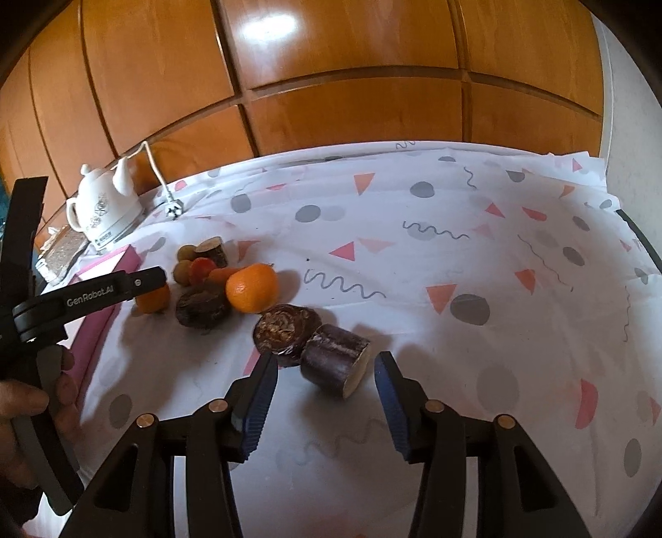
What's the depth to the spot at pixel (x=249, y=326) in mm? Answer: 182
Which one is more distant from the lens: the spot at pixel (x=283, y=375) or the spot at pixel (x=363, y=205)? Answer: spot at pixel (x=363, y=205)
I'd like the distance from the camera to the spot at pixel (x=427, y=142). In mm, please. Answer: 345
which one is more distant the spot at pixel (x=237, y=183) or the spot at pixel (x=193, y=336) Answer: spot at pixel (x=237, y=183)
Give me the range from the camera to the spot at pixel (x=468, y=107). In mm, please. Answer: 297
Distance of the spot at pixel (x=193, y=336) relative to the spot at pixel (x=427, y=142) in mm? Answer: 422
